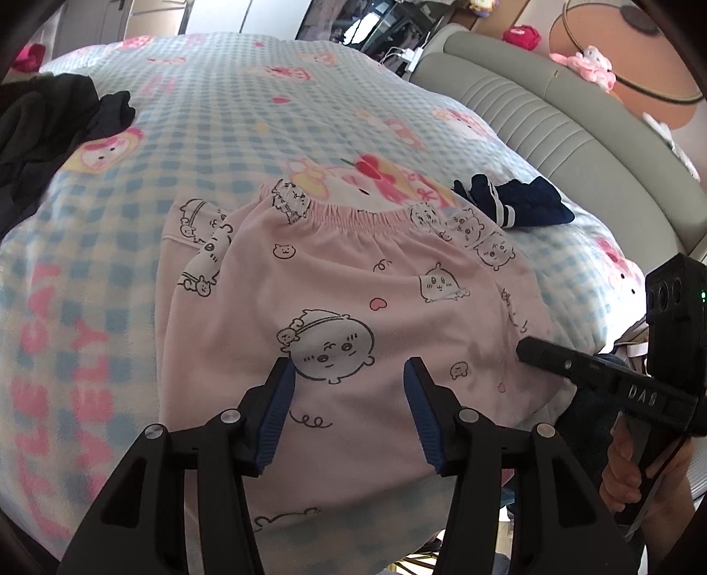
Q1. does the blue-checked blanket at (199, 132) sit closer to the lens than the spot at (257, 124) does
Write 1 for yes and 0 for no.
A1. 1

Q2. Work out how far the spot at (406, 126) is from the camera's viewpoint. Answer in a sentence.
A2. The camera is separated from the spot at (406, 126) by 510 millimeters.

Q3. Which object has the greater depth, the spot at (321, 369) or the spot at (364, 170)? Answer in a sentence.
A3. In terms of distance to the camera, between the spot at (321, 369) and the spot at (364, 170) the larger belongs to the spot at (364, 170).

Q4. Estimate how far from the lens the spot at (275, 113) is. Answer in a sentence.
A4. The spot at (275, 113) has a depth from the camera of 330 millimeters.

Q5. What's the distance from my viewpoint to the spot at (396, 154)? Answer in a sentence.
A5. From the viewpoint of this photo, the spot at (396, 154) is 370 millimeters away.

Q6. depth from camera for the spot at (299, 292)
Answer in a sentence.
A6. The picture puts the spot at (299, 292) at a depth of 129 millimeters.

